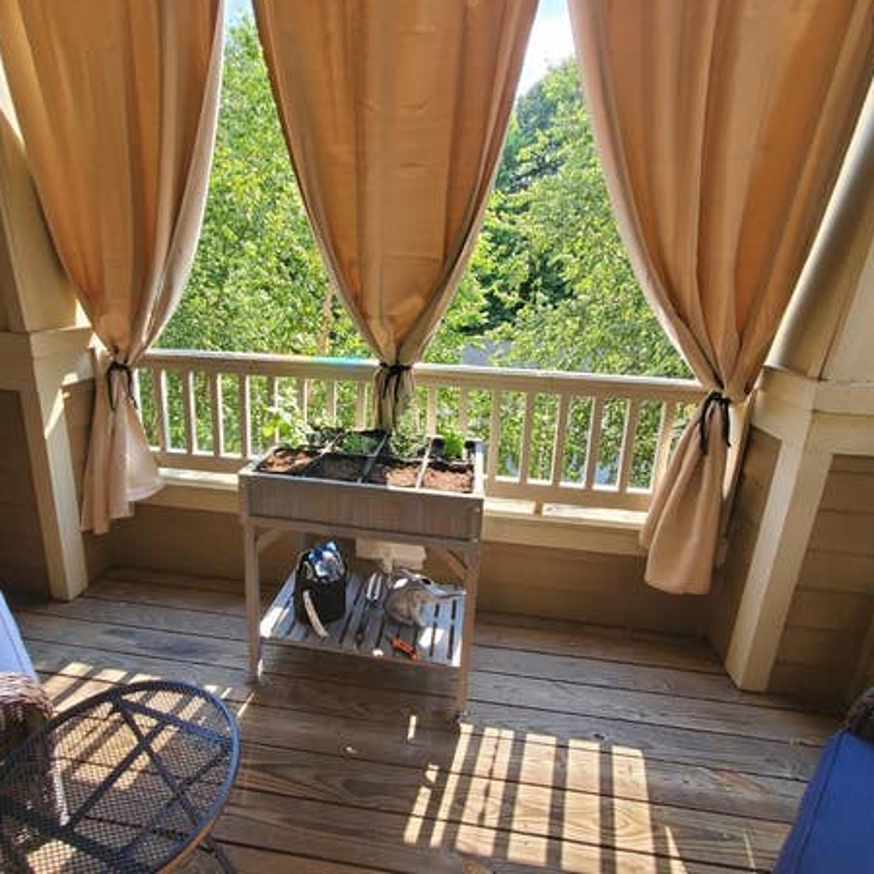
the wooden planter box depth:
6 ft
the spot at pixel x=669, y=28 distance from lens:
6 ft
range the spot at pixel x=684, y=10 to the wooden planter box located at x=366, y=504:
6 ft
nearest pick (the railing top rail located at x=428, y=373, the spot at pixel x=684, y=10):
the spot at pixel x=684, y=10
dist the spot at pixel x=669, y=28 to the railing top rail located at x=428, y=373:
4 ft
camera depth of the spot at pixel x=26, y=226:
7 ft
